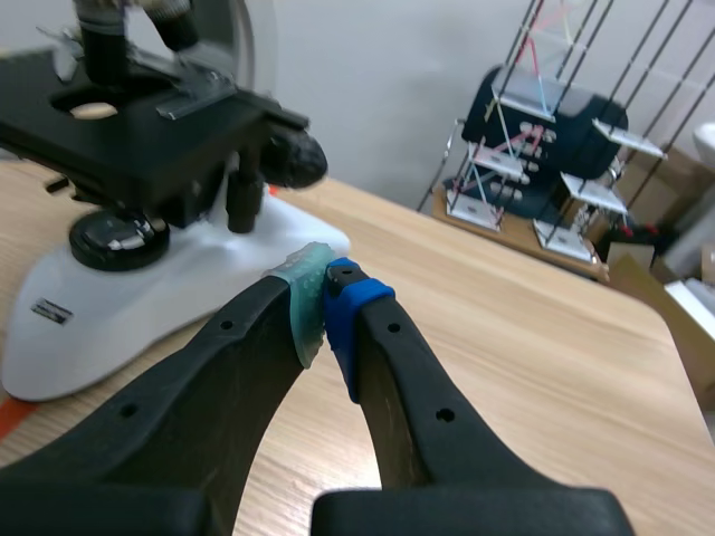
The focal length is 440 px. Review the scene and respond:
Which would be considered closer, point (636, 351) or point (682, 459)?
point (682, 459)

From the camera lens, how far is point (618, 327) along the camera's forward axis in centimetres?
54.0

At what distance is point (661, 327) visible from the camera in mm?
568

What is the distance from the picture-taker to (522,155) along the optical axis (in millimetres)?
1283

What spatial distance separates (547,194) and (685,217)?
518mm

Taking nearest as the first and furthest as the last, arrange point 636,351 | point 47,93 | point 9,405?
point 47,93 → point 9,405 → point 636,351

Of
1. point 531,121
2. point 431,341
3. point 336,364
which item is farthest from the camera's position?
point 531,121

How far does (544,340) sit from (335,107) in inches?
42.37

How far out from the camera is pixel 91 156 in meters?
0.196

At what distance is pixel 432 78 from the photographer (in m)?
1.313

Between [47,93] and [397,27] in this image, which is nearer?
[47,93]

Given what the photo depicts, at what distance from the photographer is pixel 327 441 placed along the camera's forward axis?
32.1cm

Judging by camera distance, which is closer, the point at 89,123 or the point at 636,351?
the point at 89,123

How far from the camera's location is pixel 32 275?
0.961 feet

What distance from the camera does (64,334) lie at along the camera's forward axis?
10.75 inches

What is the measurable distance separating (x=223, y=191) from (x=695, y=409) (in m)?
0.526

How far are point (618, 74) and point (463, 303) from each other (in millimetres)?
1162

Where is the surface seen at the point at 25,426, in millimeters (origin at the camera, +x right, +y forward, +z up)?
(-212, 269, -100)

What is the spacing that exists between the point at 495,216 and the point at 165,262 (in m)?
1.088

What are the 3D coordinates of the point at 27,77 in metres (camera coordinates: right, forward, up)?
(-0.185, 0.237, 0.103)

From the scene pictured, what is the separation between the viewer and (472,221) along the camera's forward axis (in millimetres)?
1203

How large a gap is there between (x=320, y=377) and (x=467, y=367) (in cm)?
14.7

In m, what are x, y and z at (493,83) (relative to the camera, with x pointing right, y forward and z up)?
(0.351, 1.187, 0.499)
